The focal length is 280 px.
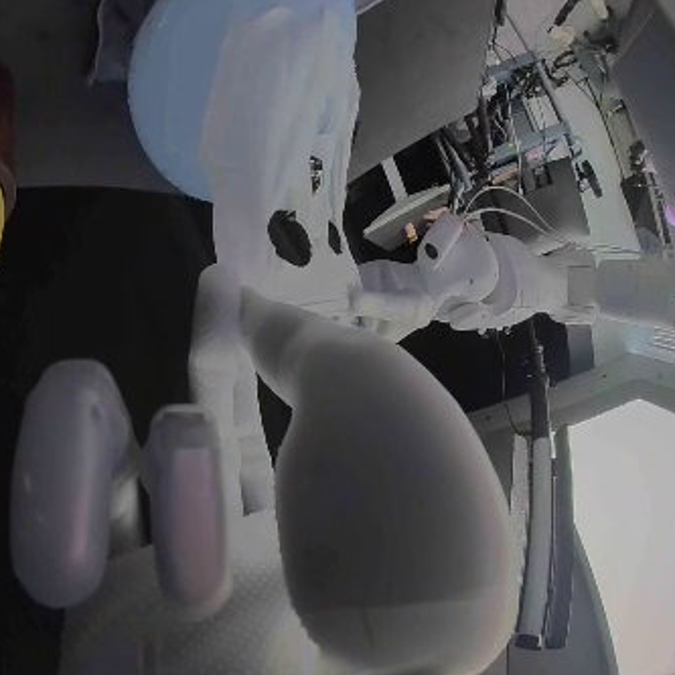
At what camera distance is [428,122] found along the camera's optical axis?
1.981 ft

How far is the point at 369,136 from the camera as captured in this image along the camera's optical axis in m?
0.576

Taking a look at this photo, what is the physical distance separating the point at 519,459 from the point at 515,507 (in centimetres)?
10.3

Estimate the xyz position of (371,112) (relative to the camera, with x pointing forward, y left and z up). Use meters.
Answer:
(0.498, -0.081, 0.365)

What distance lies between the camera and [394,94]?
46.6 centimetres

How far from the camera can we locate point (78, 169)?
22.6 cm

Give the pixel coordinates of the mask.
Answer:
[268, 167]

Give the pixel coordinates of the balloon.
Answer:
(207, 71)

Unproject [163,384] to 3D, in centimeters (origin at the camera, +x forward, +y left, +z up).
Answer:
(55.5, 41.2, -8.0)

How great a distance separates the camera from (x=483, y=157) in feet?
2.352

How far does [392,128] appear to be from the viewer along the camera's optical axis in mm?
578

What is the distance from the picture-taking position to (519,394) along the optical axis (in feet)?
7.899

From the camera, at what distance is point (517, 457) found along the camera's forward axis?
523 millimetres
